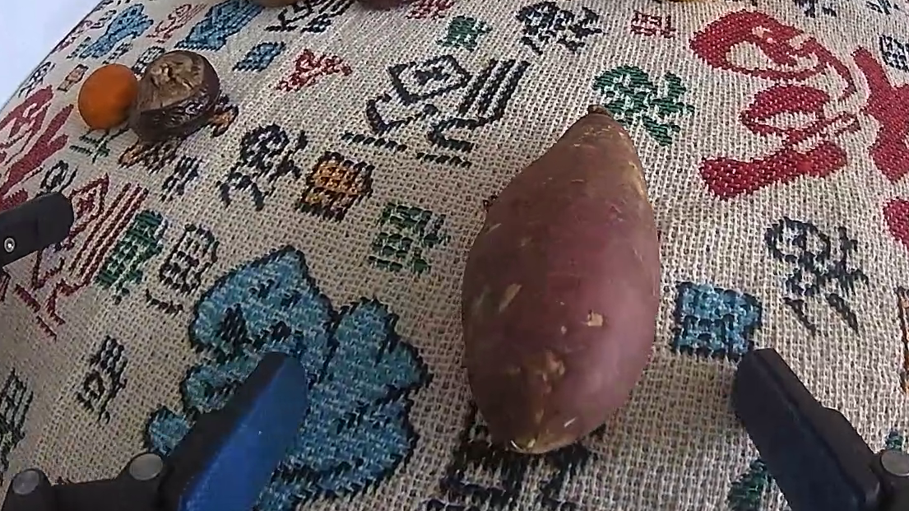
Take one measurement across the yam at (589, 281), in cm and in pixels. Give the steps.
True size ≈ 3.9 cm
Edges: (462, 281), (660, 281)
Size in pixels = 660 − 462 = 198 px
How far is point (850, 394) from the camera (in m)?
0.103
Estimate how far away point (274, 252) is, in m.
0.135
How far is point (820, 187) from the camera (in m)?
0.145
